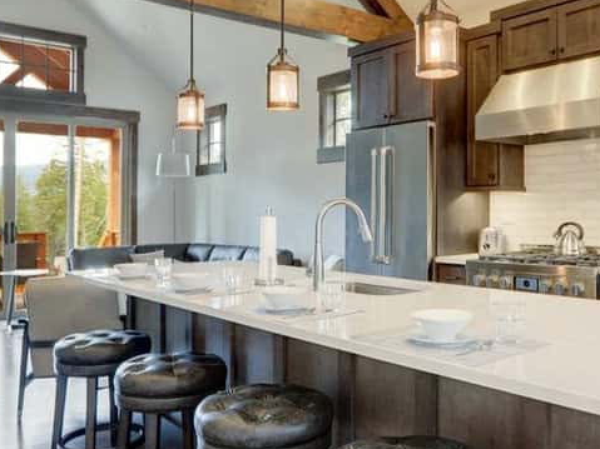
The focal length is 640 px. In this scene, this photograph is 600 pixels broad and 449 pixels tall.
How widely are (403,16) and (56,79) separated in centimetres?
459

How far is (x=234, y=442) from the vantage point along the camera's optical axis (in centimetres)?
177

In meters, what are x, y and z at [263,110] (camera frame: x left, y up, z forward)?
(0.40, 1.31, 7.37)

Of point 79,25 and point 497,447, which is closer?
point 497,447

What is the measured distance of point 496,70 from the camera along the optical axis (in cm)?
441

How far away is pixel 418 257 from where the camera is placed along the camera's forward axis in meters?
4.49

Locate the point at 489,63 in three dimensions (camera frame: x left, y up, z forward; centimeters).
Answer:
(-136, 115, 446)

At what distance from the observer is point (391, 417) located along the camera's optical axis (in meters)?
1.95

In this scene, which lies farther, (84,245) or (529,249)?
(84,245)

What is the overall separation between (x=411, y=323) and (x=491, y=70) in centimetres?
315

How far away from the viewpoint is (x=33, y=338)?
12.5 feet

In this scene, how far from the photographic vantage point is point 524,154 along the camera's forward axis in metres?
4.60

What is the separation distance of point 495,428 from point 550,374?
0.50 meters

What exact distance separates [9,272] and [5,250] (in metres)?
0.46

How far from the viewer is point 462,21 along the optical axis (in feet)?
17.0

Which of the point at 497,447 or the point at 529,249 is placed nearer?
the point at 497,447

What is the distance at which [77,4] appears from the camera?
8.05 meters

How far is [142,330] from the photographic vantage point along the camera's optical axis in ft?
12.2

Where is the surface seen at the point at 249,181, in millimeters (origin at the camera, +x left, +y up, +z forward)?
(574, 504, 7650)

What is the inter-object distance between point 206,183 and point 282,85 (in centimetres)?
559

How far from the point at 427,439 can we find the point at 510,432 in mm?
237

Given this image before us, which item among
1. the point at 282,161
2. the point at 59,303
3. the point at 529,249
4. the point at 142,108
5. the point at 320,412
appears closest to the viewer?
the point at 320,412

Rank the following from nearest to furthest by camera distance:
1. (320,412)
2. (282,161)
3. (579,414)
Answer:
(579,414), (320,412), (282,161)
